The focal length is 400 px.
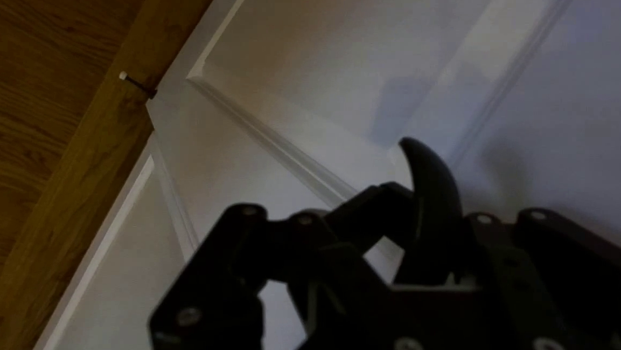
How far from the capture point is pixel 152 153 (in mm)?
846

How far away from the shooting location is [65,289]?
37.98 inches

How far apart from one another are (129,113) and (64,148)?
153mm

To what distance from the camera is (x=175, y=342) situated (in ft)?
0.257

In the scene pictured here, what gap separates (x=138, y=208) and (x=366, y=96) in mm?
668

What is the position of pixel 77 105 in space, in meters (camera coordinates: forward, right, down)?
(0.842, -0.497, -0.149)

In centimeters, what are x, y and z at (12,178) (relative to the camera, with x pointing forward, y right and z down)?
(83.5, -62.7, 0.7)

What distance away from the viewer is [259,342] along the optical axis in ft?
0.300

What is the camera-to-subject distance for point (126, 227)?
800 millimetres

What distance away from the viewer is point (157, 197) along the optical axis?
0.725 metres

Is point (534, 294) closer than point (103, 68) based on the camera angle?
Yes

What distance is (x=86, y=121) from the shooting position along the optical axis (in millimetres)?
860

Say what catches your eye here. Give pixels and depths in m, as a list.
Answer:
- wood floor (35, 108): 0.810 m
- thin rod (137, 84): 0.868 m

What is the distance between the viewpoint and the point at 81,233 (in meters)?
0.935

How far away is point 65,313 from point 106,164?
0.334m

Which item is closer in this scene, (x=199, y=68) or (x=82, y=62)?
(x=199, y=68)

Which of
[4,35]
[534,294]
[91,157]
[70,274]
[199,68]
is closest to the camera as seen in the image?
[534,294]

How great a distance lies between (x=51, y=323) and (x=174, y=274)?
63.1cm
